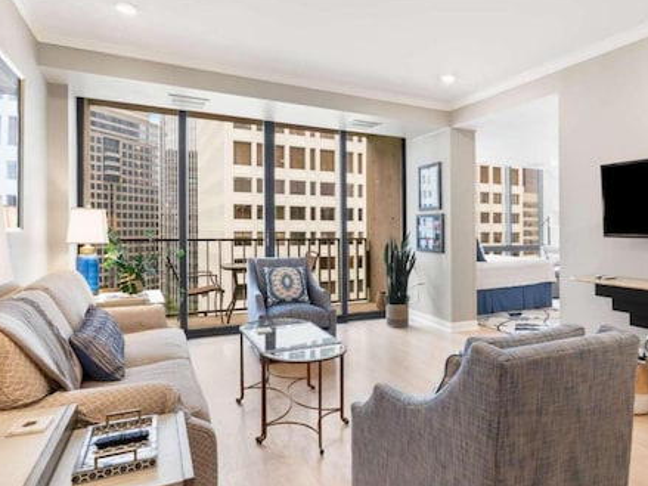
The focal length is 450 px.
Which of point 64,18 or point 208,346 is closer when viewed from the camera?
point 64,18

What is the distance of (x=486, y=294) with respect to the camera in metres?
5.78

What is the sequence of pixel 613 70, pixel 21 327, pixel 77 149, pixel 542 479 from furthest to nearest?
1. pixel 77 149
2. pixel 613 70
3. pixel 21 327
4. pixel 542 479

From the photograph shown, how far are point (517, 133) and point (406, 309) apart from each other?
9.25 feet

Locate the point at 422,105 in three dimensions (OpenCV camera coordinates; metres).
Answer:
(1.16, -1.60, 5.03)

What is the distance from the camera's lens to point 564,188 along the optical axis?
363 cm

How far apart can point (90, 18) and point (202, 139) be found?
81.0 inches

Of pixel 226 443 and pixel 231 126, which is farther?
pixel 231 126

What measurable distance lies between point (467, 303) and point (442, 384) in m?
3.96

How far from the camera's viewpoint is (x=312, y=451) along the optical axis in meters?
2.60

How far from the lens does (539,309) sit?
244 inches

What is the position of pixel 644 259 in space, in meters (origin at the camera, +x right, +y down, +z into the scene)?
(2.33, 0.12, 2.99)

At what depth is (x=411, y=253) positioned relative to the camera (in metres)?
5.62

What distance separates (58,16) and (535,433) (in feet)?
12.8

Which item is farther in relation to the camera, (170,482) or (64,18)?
(64,18)

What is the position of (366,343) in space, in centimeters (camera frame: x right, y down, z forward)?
(48, 106, 478)

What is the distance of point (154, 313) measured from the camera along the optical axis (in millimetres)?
3557

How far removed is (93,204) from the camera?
486 cm

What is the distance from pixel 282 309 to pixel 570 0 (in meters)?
3.36

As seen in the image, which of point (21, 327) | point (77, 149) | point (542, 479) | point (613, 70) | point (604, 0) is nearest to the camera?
point (542, 479)

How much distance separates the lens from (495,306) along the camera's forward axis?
5860mm

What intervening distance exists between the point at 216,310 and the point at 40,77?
10.5 feet

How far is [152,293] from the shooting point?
4434 mm
